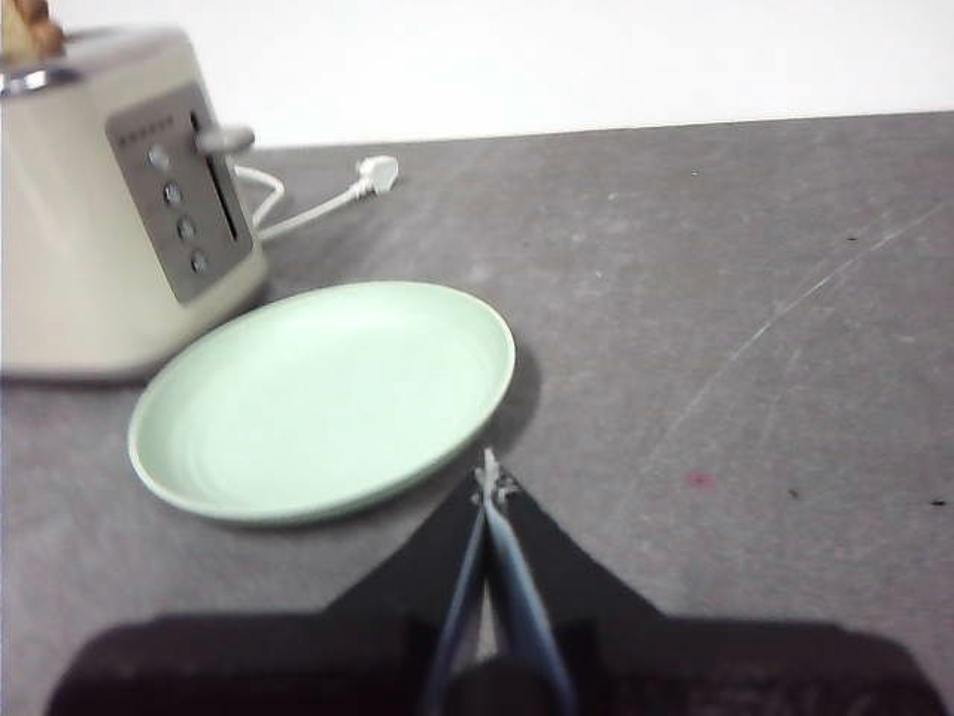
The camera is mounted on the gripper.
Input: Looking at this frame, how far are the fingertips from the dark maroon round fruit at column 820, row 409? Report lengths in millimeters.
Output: Not in view
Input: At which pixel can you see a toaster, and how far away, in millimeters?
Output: column 112, row 209, 356 millimeters
